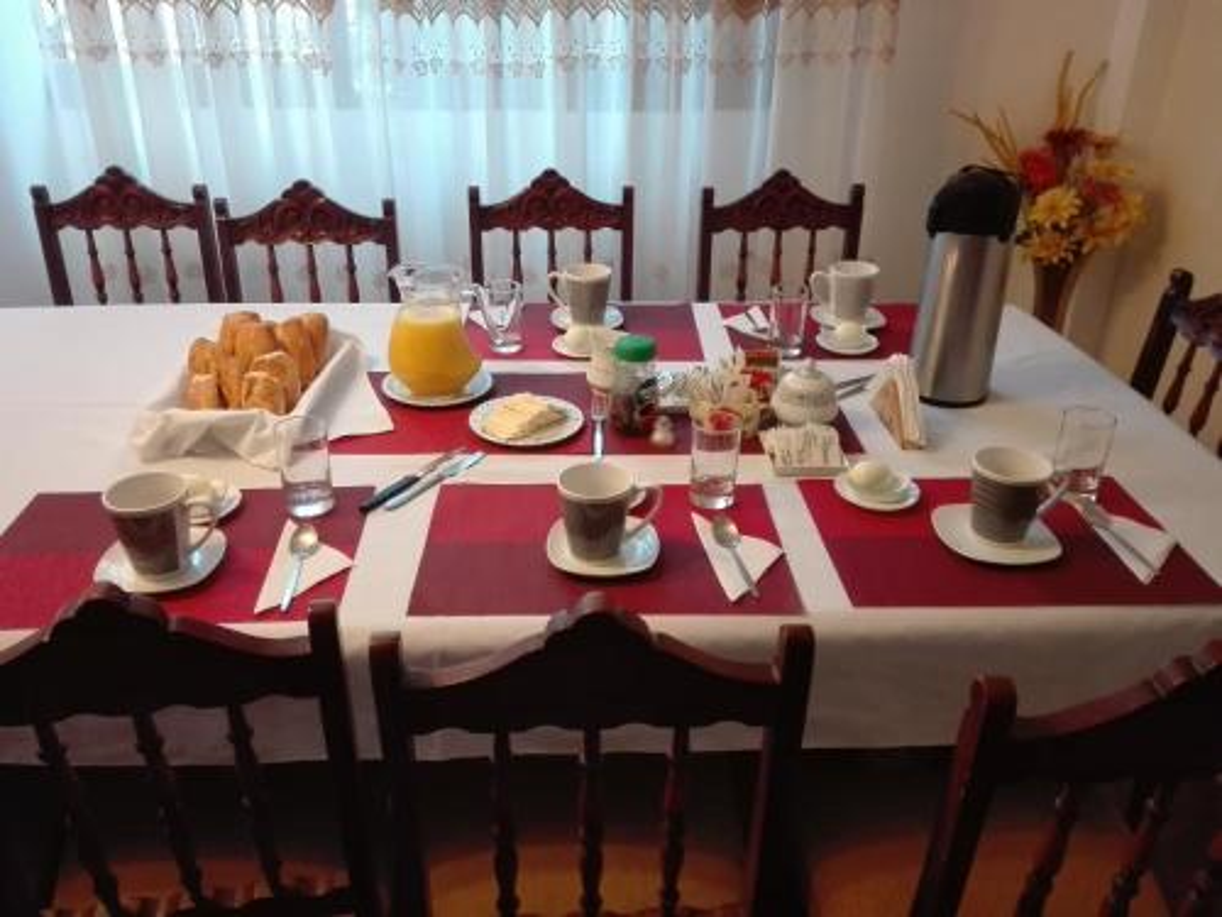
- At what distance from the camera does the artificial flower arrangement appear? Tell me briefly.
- About 10.4 feet from the camera.
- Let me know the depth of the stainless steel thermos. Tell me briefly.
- 6.7 feet, roughly.
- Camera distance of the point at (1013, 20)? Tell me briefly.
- I'd say 10.7 feet.
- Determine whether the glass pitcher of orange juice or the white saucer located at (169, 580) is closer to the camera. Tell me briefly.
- the white saucer
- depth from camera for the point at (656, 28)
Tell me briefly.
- The point at (656, 28) sits about 10.3 feet away.
